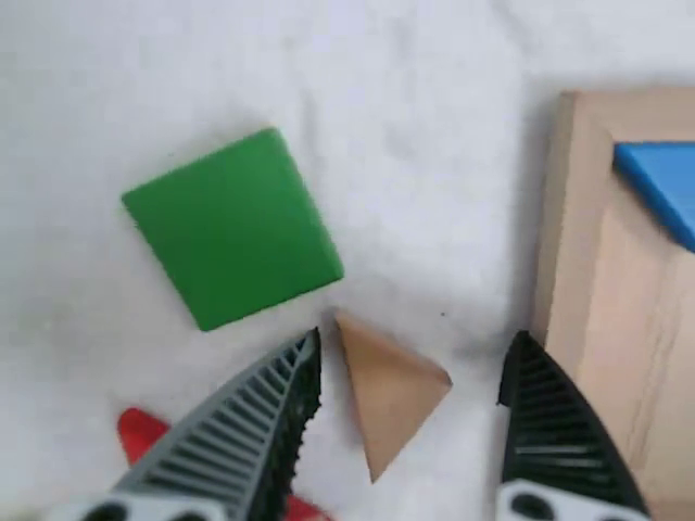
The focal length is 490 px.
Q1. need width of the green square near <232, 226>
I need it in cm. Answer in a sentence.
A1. For the green square near <232, 226>, the width is 4cm.

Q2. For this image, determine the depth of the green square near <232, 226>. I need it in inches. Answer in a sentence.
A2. Seen from the camera, the green square near <232, 226> lies at a depth of 4in.

